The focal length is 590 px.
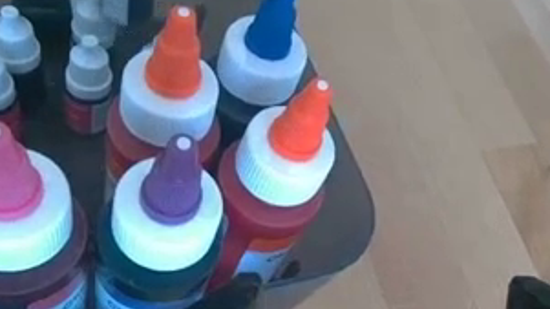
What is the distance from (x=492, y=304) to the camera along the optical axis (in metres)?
0.279

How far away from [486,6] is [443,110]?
124 mm

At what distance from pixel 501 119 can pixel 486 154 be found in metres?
0.034

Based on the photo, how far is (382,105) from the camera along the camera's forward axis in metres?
0.342

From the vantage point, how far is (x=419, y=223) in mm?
298

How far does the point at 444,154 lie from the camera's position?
332mm

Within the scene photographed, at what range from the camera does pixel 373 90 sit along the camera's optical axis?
34.8 cm

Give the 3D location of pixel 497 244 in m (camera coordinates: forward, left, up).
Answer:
(0.302, -0.117, -0.047)

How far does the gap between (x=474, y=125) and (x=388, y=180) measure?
0.263 ft

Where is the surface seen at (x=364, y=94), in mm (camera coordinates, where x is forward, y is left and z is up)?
(344, -52, 34)

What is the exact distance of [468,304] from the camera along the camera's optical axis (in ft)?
0.907

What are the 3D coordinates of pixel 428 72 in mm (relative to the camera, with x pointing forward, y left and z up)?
(371, -96, 51)

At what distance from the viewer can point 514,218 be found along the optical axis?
12.46 inches

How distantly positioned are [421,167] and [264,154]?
0.631 ft

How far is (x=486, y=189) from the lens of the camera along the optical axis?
0.325 metres

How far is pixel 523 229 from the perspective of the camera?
0.313 m
